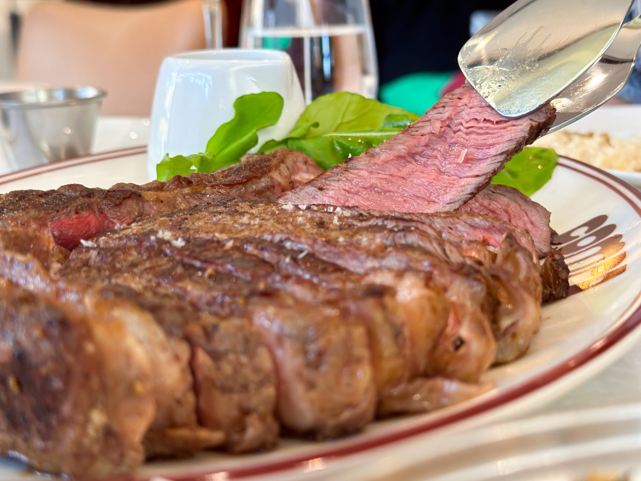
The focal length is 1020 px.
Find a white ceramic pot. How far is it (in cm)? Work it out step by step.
Pixel: (214, 97)
Opposite edges: (151, 122), (292, 68)
Apparent size = √((292 − 151)² + (122 − 68)²) = 151 px
True size ≈ 5.6 cm
Distance = focal length × true size ÷ apparent size = 1020 × 5.6 ÷ 151 = 37.8 cm
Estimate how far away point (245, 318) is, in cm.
20.9
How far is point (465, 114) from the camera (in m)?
0.29
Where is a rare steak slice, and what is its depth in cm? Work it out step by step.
Pixel: (430, 160)
Opposite edges: (284, 202), (553, 113)
Apparent size = √((553 − 284)² + (202 − 113)²) = 283 px
True size ≈ 8.0 cm
Distance = focal length × true size ÷ apparent size = 1020 × 8.0 ÷ 283 = 28.8 cm
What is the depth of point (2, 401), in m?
0.20
